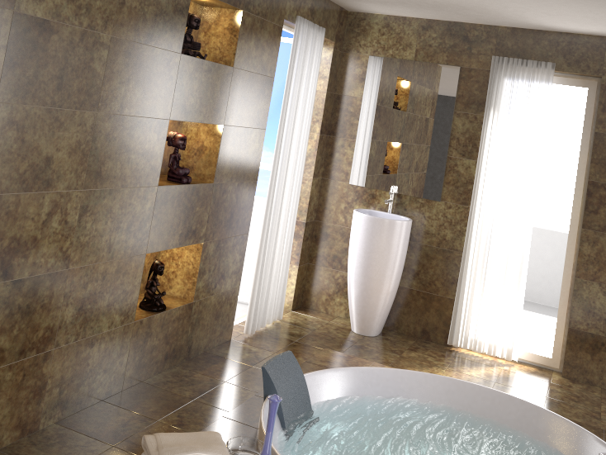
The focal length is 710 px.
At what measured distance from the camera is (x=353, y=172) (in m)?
5.91

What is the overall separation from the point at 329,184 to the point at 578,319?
2.13 m

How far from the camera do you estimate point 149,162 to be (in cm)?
373

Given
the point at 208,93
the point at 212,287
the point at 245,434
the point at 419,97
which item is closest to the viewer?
the point at 245,434

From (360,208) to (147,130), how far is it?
2.63 metres

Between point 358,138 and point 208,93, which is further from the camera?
point 358,138

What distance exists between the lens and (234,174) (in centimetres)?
462

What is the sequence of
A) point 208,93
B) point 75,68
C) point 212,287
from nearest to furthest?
point 75,68 → point 208,93 → point 212,287

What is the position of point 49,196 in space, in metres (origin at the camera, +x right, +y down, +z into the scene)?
(-1.08, -0.14, 3.13)

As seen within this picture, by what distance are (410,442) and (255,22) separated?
2.53 metres

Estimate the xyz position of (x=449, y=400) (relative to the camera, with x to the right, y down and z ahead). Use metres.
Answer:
(0.83, 0.95, 4.31)

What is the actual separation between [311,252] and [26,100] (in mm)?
3543

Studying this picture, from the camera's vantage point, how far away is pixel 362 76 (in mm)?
5822

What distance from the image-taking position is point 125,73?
3.37 meters

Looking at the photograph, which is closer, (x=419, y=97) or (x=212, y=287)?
(x=212, y=287)

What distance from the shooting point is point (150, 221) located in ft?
12.7

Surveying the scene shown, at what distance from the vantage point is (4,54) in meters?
2.69

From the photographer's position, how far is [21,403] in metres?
3.32

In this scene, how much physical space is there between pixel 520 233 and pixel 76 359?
3290 millimetres

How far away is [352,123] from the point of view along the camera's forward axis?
5.89 meters

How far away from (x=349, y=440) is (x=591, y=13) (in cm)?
291

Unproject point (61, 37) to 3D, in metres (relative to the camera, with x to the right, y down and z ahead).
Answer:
(-1.02, -0.79, 2.93)

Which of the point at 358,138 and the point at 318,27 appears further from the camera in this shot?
the point at 358,138
